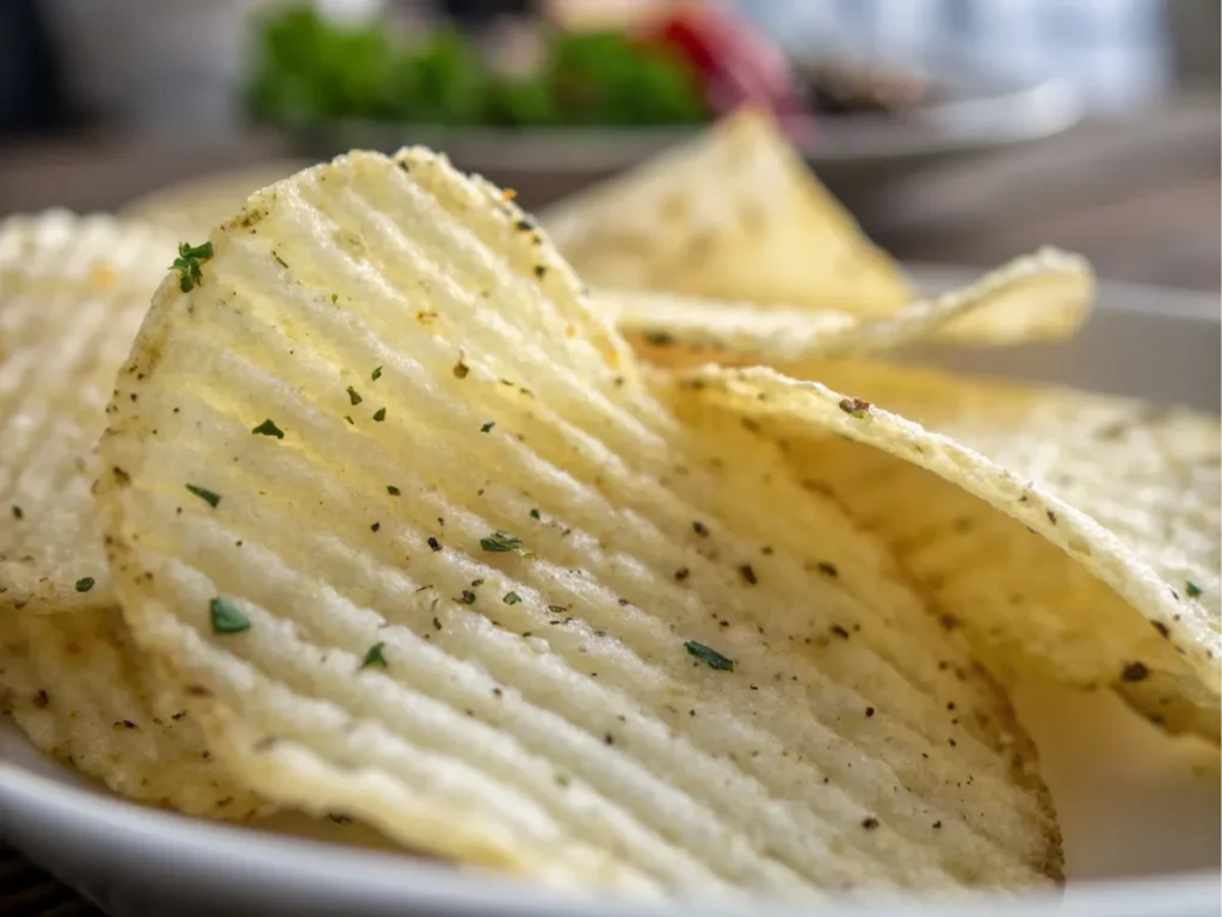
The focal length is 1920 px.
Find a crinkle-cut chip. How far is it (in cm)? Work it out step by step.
Pixel: (524, 574)
Edge pixels: (143, 333), (1037, 882)
Size in pixels = sqrt((1037 - 143)^2 + (882 - 333)^2) = 1049 px
Actual size: about 5.8 cm
Distance from the camera = focal length * actual size / size in pixels = 1920 * 5.8 / 1049 = 10.6 cm
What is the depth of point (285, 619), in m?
0.100
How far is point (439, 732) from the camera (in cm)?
9.6
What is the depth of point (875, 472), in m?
0.131
